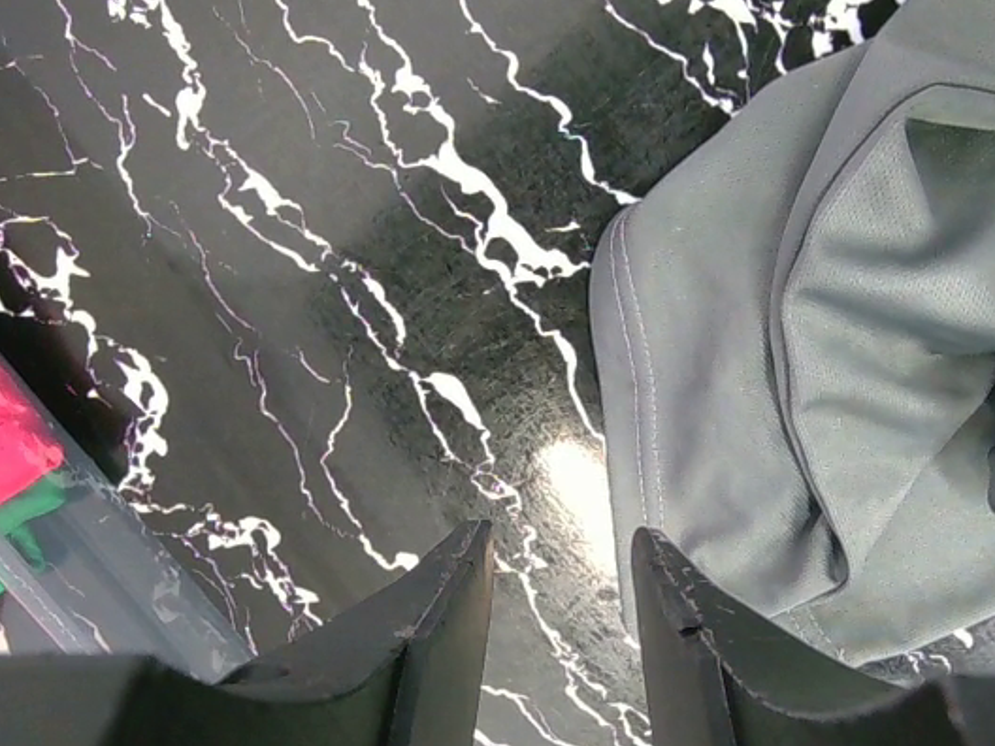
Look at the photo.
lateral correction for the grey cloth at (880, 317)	right
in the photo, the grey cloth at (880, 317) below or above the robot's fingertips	above
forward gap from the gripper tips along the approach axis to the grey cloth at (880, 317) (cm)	9
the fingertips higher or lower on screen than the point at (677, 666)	higher
